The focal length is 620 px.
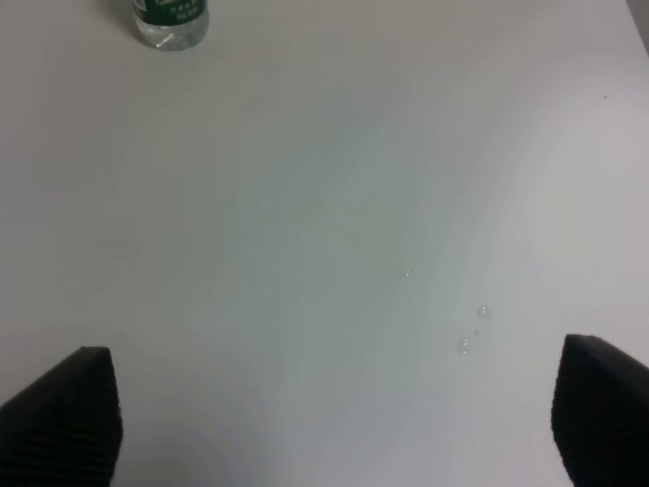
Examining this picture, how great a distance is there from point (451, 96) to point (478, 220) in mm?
115

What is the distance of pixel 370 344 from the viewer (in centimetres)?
34.9

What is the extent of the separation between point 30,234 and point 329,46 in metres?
0.262

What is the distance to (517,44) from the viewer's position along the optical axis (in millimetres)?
505

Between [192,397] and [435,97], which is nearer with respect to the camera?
[192,397]

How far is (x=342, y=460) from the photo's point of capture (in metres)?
0.313

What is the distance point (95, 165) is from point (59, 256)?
7.0 centimetres

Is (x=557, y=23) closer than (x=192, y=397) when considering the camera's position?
No

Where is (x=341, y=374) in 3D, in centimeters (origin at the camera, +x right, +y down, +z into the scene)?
(0.8, 7.2, 33.8)

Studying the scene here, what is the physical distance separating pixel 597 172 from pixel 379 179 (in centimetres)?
15.1

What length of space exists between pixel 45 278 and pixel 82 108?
137 millimetres

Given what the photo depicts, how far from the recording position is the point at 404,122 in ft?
1.471

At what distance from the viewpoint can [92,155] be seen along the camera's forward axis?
0.410 meters

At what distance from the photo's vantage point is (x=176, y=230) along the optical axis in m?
0.383

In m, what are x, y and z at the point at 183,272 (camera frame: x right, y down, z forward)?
(-0.085, 0.017, 0.367)

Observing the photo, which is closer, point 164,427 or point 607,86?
point 164,427

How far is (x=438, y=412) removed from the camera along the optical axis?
0.329m

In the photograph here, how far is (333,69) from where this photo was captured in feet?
1.560

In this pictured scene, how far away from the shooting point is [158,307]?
353 millimetres

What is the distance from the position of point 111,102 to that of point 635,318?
1.210ft

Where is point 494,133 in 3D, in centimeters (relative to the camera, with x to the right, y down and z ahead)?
(12.1, -8.0, 44.8)
